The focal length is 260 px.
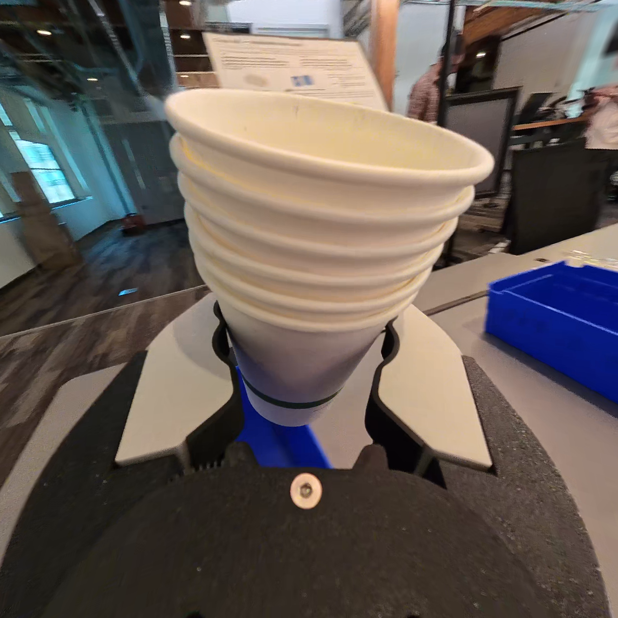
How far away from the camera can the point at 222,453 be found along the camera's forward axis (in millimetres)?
71

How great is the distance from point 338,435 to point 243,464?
1.100 ft

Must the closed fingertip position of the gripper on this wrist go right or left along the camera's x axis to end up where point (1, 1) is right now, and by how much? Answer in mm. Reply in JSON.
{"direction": "left", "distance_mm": 3175}

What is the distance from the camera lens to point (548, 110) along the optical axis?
2.28 m

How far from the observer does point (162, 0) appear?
9.989ft

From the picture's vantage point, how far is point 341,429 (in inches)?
14.26

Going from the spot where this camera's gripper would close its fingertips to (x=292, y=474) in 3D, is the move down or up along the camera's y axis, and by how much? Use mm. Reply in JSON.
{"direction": "down", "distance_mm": 41}

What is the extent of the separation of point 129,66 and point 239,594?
6.67 meters

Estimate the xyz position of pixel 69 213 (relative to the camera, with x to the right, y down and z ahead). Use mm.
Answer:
(-4574, -1830, 4956)

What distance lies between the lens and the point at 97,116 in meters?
4.83

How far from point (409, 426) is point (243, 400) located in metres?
0.36

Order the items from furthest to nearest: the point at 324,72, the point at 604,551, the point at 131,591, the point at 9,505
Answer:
the point at 324,72 → the point at 9,505 → the point at 604,551 → the point at 131,591

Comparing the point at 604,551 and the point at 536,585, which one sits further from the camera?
the point at 604,551

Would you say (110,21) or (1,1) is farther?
(110,21)

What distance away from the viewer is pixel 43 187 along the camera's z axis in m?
4.62

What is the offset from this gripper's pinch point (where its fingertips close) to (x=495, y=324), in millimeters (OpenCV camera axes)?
(349, 37, 340)

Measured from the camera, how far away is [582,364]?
37.7 centimetres

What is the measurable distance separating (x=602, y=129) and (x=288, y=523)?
352.7 cm

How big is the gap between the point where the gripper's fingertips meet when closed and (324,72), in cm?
50.4

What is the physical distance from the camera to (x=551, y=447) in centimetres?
31.5

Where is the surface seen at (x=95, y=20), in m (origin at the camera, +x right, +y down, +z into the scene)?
(-2.849, -3.856, 3.464)

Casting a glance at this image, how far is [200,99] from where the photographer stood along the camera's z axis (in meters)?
0.07

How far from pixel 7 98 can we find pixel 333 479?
24.341 ft

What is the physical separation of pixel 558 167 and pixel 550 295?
3.228 ft

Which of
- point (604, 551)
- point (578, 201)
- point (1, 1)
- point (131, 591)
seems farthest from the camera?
point (1, 1)

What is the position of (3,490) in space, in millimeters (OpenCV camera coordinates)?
(-394, 234, 335)
